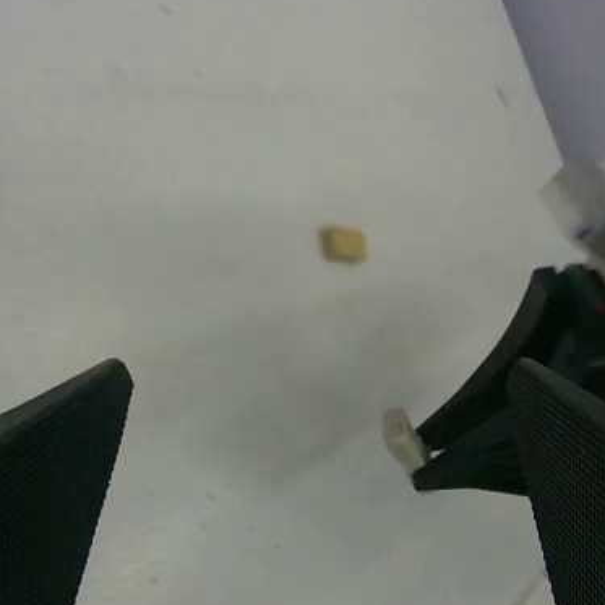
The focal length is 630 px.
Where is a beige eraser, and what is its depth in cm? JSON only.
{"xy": [341, 244], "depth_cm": 45.5}
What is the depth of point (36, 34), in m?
0.351
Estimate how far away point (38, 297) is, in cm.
31.3
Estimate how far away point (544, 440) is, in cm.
12.6
